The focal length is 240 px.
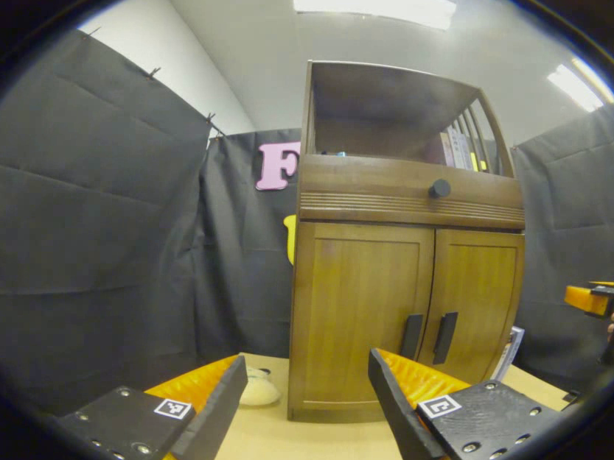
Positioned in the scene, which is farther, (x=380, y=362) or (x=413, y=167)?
(x=413, y=167)

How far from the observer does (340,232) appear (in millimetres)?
428

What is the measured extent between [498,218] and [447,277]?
224mm

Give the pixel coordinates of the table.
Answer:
[301,447]

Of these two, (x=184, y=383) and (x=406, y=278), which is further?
(x=406, y=278)

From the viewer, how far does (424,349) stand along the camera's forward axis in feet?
1.323

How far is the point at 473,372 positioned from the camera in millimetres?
387

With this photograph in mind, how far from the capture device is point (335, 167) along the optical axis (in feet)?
1.468

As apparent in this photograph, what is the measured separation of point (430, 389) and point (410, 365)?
2.9 cm

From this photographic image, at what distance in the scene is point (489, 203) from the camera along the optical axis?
1.425 ft

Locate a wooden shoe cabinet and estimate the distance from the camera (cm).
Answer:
(405, 190), 44.2 cm

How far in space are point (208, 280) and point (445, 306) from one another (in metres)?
1.108

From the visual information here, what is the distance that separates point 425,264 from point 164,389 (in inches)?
18.45

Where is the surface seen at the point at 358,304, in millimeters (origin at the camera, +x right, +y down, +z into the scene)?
(98, 159, 418)

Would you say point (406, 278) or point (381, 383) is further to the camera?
point (406, 278)

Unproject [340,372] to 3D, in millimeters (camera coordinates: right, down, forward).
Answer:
(72, 335, 404)

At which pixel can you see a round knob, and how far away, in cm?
(439,188), 41.9 cm

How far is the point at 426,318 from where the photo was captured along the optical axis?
1.357 feet

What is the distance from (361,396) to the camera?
0.398 meters

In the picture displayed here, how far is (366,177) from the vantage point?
44.6 cm
